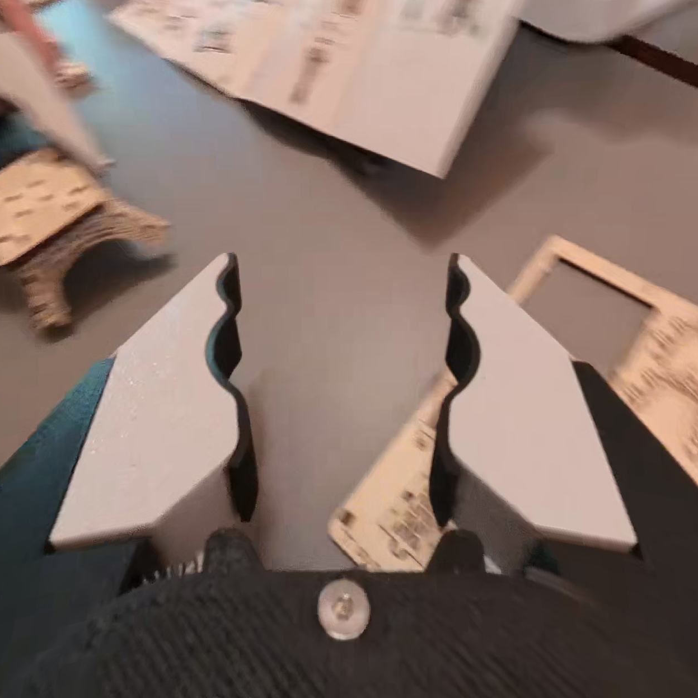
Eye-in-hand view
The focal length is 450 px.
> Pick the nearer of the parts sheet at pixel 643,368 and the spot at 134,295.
Should be the parts sheet at pixel 643,368.
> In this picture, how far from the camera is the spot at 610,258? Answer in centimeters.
It's about 20.7cm away.
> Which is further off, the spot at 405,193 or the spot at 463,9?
The spot at 405,193 is the farther one.
